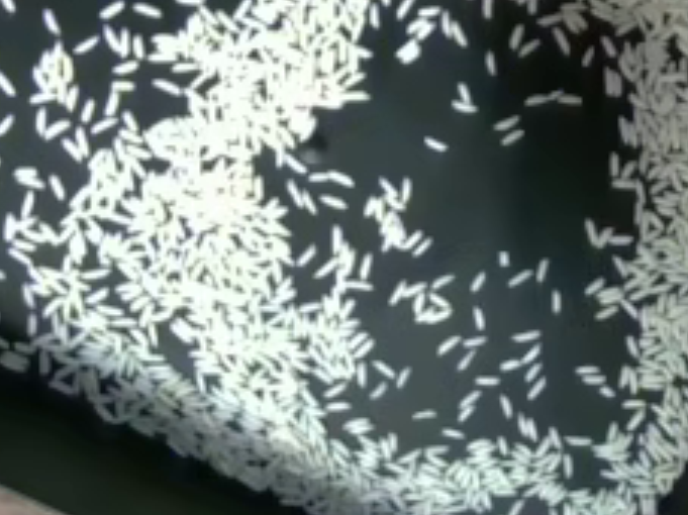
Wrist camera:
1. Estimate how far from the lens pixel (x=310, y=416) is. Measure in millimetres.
Depth: 261 millimetres.
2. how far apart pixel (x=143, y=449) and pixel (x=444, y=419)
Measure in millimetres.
Somewhere around 75 millimetres.
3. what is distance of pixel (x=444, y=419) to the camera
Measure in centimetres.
The depth is 25.7 centimetres.
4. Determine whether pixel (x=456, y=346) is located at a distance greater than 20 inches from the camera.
no
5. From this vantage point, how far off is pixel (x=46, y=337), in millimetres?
Its depth is about 267 millimetres.
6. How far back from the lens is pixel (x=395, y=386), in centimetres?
25.8 centimetres or so.
